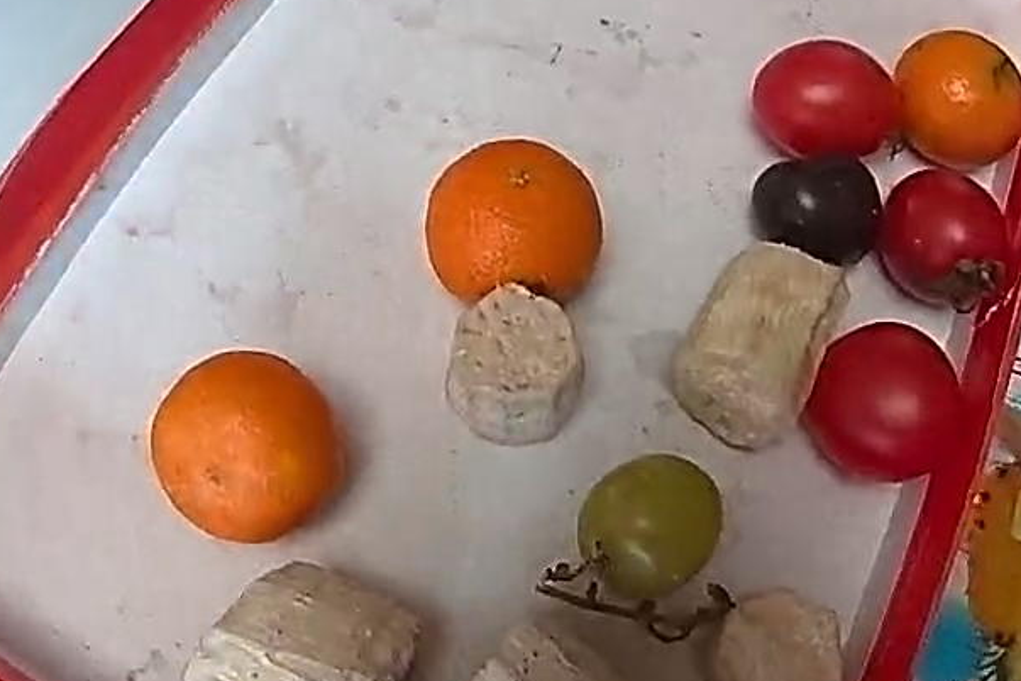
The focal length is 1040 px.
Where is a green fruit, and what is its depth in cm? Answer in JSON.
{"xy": [654, 514], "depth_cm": 18.7}
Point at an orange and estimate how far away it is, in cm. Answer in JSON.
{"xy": [512, 207], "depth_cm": 19.6}
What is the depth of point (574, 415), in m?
0.213
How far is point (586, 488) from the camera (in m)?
0.209
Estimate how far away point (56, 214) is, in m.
0.202
